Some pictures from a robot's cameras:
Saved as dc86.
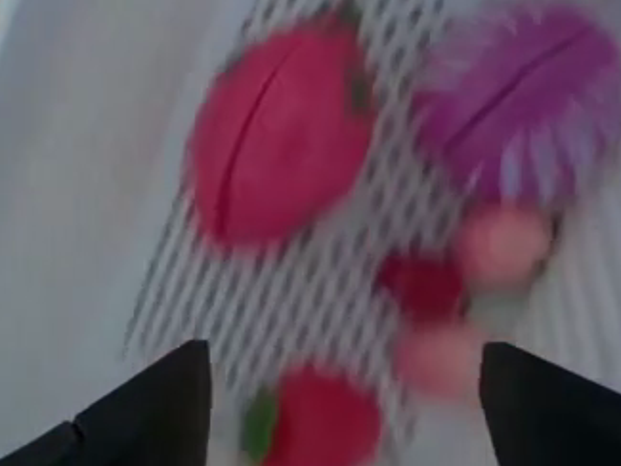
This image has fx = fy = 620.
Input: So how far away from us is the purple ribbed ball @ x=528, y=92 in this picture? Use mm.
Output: 169
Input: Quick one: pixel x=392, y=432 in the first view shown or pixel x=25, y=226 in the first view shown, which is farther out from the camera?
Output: pixel x=392, y=432 in the first view shown
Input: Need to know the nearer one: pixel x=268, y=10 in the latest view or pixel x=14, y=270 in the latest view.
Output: pixel x=14, y=270 in the latest view
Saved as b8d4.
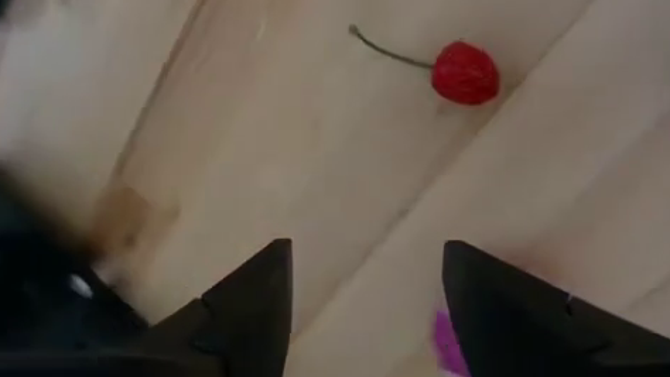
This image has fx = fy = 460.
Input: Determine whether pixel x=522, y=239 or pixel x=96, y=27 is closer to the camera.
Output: pixel x=522, y=239
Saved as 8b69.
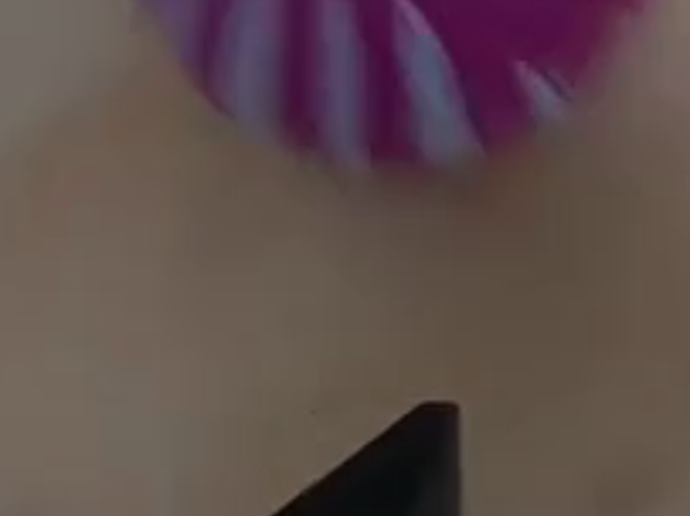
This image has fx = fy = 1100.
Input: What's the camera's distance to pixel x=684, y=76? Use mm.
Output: 146
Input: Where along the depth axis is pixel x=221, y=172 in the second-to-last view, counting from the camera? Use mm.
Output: 249
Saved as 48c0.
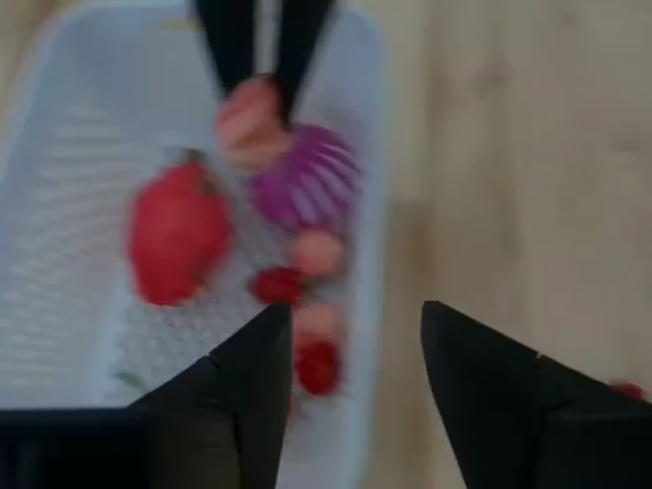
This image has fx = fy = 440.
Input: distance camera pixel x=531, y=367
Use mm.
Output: 71
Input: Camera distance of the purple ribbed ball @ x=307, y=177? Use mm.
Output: 218
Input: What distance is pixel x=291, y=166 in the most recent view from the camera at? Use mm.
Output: 221
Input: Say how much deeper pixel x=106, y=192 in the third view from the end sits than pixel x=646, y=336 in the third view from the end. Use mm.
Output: 214
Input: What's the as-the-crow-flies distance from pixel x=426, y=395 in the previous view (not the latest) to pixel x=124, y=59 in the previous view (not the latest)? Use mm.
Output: 64
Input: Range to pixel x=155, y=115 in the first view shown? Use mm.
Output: 217
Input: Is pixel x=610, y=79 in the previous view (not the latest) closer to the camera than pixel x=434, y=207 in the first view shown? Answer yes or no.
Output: yes
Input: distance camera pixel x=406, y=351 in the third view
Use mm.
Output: 158
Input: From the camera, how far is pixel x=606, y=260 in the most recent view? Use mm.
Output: 255
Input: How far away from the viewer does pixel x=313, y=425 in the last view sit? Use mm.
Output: 227
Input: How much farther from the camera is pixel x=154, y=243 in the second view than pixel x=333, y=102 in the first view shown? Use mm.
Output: 109
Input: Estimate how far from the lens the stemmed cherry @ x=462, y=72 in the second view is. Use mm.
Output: 184
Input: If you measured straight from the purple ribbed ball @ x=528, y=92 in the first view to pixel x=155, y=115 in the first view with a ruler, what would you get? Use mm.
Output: 122
